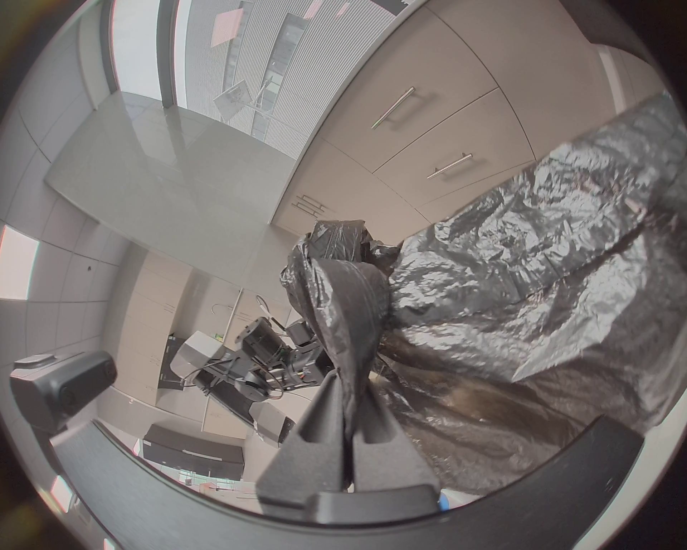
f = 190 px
distance from the spot at (256, 237) to the spot at (199, 298)?
[a] 1183 millimetres
[b] 2024 millimetres
[b]
Give the 3D distance separating the spot at (262, 146) and the spot at (409, 160).
[a] 1943 millimetres
[b] 3213 millimetres
[c] 1175 millimetres
[c]
Give the depth of the spot at (199, 298) relative to the camera.
[a] 2267 millimetres
[b] 4371 millimetres
[a]
Between the spot at (221, 292) and the spot at (259, 270), what's the distance?
[a] 1135 millimetres
[b] 680 millimetres
[c] 1893 millimetres
[c]
If I'm looking through this camera, how far away is the spot at (414, 217)?
[a] 723 millimetres
[b] 212 millimetres
[c] 391 millimetres
[d] 1337 millimetres
[a]
I'd like the distance from the camera to the spot at (259, 270).
[a] 2957 millimetres
[b] 661 millimetres
[c] 1089 millimetres
[d] 1794 millimetres
[c]
Estimate how far from the lens the spot at (262, 146) is.
[a] 6882 millimetres
[b] 2045 millimetres
[c] 1115 millimetres
[d] 3752 millimetres
[c]
Does the spot at (221, 292) appear deeper in the image than the spot at (256, 237)?
[a] No
[b] Yes
[b]
